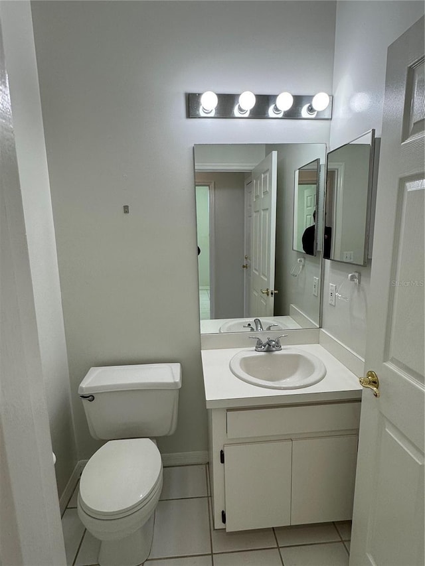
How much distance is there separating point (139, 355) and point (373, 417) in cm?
124

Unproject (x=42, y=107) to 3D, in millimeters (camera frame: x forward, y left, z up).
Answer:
(1548, 854, 879)

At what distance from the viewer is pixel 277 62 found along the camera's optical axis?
160 centimetres

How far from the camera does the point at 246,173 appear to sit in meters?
1.71

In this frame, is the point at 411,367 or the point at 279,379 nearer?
the point at 411,367

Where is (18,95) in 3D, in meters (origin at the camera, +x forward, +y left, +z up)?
(1.37, 0.86, 0.83)

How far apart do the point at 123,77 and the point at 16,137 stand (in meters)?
0.61

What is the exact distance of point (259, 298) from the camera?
182 cm

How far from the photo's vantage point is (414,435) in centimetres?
89

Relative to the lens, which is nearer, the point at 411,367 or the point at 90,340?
the point at 411,367

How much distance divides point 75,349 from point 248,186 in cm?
136

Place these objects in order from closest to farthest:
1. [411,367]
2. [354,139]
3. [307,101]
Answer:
1. [411,367]
2. [354,139]
3. [307,101]

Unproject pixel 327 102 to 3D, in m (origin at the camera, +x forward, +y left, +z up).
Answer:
(1.58, -0.59, 0.92)

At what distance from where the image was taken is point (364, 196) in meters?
1.33

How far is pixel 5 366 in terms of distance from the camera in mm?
434

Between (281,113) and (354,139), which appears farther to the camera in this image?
(281,113)

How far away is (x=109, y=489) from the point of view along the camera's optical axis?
127cm

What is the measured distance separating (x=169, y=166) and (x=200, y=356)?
1090mm

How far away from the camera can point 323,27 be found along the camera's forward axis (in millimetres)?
1578

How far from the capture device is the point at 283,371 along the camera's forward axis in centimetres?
167

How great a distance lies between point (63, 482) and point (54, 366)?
66 centimetres

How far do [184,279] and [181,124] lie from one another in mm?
819

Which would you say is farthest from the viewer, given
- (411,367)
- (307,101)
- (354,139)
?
(307,101)
